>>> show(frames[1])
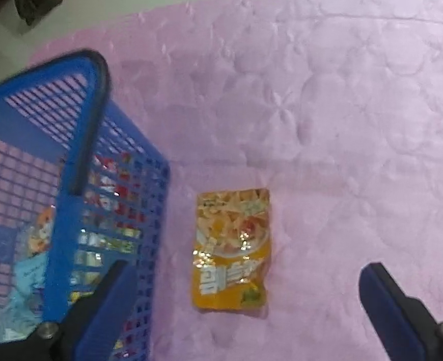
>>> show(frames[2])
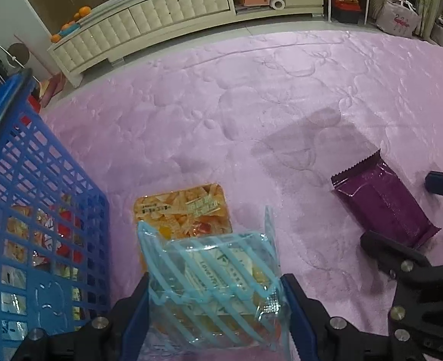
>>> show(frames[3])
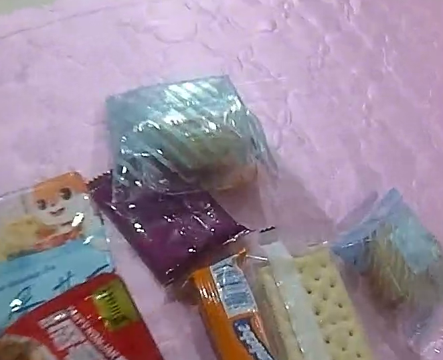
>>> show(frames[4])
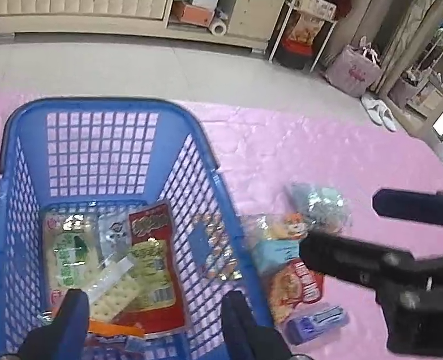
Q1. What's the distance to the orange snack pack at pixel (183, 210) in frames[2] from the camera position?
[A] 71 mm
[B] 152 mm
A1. [B]

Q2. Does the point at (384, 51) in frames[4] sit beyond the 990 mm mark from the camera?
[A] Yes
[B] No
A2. [A]

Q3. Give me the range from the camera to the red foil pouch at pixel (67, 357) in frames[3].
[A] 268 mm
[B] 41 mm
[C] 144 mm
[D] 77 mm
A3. [C]

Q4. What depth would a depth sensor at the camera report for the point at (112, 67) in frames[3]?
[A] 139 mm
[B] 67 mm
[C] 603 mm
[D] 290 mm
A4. [D]

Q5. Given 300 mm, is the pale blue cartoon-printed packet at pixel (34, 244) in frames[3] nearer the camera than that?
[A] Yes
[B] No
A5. [A]

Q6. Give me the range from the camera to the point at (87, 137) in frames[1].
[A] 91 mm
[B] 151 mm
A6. [B]

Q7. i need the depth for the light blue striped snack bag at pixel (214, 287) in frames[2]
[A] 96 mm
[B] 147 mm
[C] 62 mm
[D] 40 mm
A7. [A]

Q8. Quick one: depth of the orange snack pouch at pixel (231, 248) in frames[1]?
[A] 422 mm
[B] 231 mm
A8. [B]

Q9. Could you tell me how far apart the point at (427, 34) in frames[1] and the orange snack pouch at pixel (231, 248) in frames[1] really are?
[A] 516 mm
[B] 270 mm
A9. [B]

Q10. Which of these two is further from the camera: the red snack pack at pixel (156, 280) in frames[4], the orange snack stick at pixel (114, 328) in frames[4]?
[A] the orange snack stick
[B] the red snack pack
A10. [B]

